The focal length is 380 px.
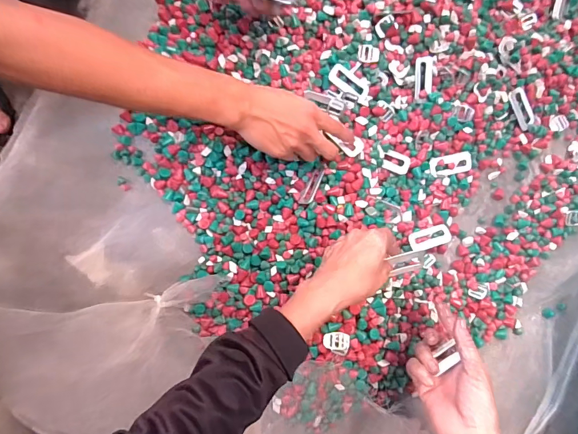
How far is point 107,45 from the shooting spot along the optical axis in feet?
1.225

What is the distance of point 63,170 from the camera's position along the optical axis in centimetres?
54.7

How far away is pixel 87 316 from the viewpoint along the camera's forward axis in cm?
49.6

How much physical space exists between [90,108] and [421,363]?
52.5cm

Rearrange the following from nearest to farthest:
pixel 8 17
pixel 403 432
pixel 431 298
pixel 8 17
pixel 403 432
pixel 431 298

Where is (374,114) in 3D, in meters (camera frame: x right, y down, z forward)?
(0.122, -0.142, 0.530)

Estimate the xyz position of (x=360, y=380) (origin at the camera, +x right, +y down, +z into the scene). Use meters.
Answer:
(0.097, 0.218, 0.492)

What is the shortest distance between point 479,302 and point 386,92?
319 millimetres

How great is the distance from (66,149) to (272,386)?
42.5 cm

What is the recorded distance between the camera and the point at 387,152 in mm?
528

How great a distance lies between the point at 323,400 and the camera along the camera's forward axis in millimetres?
489

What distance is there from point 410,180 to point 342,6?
0.825 feet

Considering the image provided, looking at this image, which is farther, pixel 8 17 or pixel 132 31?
pixel 132 31

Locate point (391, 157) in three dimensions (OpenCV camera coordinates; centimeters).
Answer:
(14.6, -8.2, 52.6)

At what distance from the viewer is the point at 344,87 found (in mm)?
521

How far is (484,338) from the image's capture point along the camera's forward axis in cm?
49.4

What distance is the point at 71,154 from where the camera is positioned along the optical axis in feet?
1.802

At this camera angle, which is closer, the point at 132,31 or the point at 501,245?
the point at 501,245

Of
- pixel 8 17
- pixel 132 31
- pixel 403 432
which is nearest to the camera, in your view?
pixel 8 17

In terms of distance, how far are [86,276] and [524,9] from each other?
704 millimetres

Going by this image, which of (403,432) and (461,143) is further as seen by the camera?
(461,143)

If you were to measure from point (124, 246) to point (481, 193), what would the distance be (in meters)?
0.497

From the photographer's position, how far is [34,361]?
1.545 feet
